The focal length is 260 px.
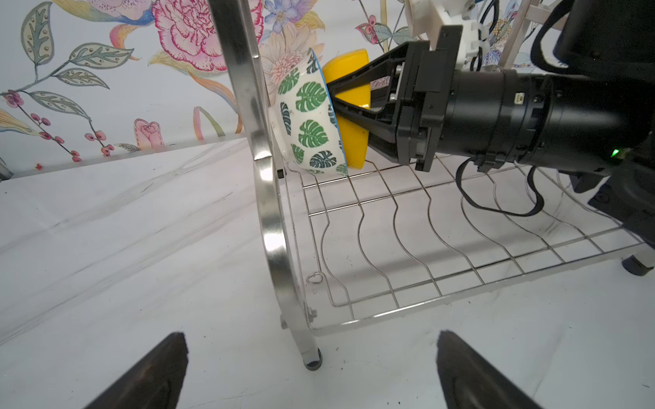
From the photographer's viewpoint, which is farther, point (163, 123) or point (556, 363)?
point (163, 123)

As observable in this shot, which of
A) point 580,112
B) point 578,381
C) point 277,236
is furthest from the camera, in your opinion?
point 578,381

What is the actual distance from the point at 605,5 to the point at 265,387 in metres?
0.302

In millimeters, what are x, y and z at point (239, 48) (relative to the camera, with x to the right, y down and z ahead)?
(-38, -63, 110)

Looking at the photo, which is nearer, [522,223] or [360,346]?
[360,346]

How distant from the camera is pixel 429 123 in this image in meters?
0.167

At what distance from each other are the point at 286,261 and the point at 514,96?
16.9cm

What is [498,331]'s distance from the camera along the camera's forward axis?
0.231 m

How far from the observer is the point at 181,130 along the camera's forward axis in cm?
45.9

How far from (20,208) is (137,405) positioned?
0.500 metres

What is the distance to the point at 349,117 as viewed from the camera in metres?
0.212

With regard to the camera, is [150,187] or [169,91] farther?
[169,91]

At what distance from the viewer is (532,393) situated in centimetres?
20.4

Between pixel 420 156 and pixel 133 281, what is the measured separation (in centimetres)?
31.5

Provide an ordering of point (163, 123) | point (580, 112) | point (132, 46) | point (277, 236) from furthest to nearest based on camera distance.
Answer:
point (163, 123), point (132, 46), point (580, 112), point (277, 236)

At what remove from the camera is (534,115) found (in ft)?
0.550

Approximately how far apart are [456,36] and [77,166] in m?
0.610

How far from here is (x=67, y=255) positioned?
11.82 inches

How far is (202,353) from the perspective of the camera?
8.92 inches

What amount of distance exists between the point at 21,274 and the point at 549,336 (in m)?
0.547

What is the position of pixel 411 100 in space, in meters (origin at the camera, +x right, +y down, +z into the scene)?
(0.056, -0.066, 0.180)

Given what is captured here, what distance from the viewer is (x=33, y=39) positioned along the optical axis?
1.089ft

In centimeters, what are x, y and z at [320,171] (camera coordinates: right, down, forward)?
(-0.7, -3.0, 25.2)
